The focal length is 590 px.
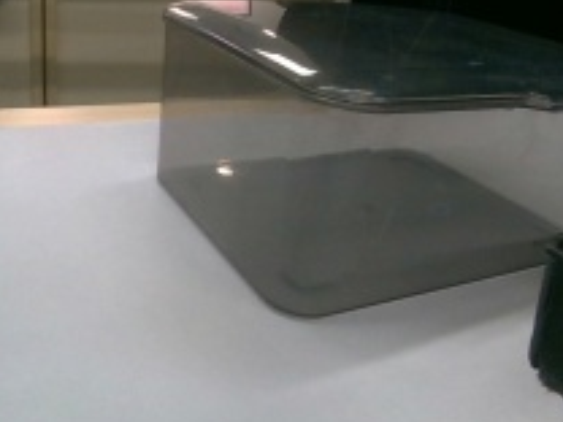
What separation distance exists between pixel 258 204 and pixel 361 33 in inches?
4.30

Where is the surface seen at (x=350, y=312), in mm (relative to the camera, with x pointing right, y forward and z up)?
(30, 268, -45)

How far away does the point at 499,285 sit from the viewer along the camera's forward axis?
314mm

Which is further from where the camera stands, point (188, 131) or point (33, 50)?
point (33, 50)

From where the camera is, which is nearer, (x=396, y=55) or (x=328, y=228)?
(x=328, y=228)

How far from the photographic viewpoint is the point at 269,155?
0.246m

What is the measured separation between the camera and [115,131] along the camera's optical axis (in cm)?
41.3

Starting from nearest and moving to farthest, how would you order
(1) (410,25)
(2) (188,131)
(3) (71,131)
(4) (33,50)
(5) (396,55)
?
(5) (396,55) < (2) (188,131) < (1) (410,25) < (3) (71,131) < (4) (33,50)

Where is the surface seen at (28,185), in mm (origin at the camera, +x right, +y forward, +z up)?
(-145, 319, 15)

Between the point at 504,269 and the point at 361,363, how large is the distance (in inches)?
4.71

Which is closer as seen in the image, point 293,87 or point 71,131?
point 293,87

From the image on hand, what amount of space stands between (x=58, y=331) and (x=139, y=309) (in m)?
0.036

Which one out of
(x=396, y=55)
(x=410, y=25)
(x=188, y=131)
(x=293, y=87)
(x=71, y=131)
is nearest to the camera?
(x=293, y=87)

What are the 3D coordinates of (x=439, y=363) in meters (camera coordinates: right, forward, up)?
(0.063, 0.249, -0.062)

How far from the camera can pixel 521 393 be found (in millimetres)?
242

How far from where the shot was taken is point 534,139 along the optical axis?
275 millimetres

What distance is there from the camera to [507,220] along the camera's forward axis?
0.297 metres

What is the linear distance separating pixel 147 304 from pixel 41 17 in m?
1.341

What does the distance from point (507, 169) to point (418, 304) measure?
0.072 m

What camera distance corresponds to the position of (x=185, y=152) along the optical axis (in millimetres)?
315

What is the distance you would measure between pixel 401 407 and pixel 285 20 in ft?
0.650

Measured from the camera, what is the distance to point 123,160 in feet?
1.219

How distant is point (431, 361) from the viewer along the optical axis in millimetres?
249
